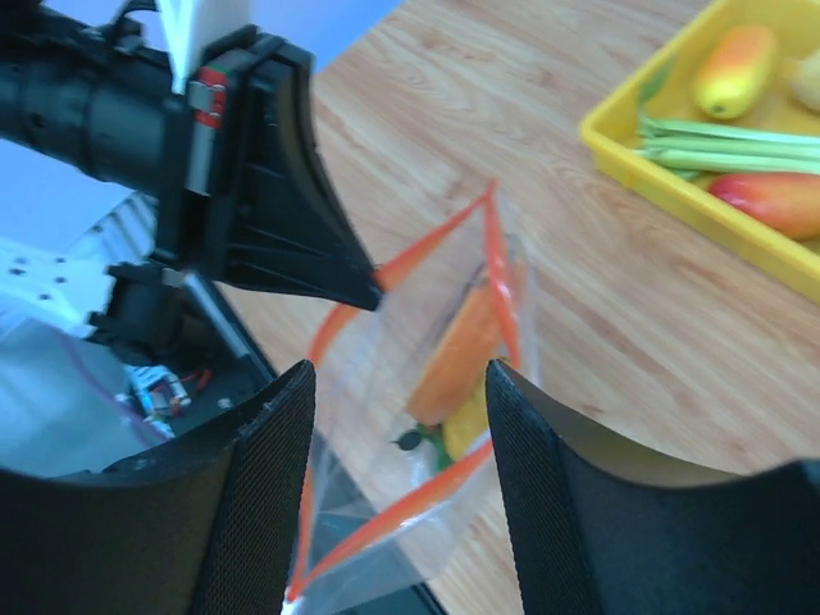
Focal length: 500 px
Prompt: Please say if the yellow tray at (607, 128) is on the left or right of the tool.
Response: right

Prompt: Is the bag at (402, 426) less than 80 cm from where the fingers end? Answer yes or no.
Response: Yes

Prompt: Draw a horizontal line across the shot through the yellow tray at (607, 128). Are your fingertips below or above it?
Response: Below

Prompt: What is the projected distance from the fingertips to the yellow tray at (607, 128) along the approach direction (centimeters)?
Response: 37.0

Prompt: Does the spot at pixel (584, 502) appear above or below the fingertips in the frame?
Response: Below

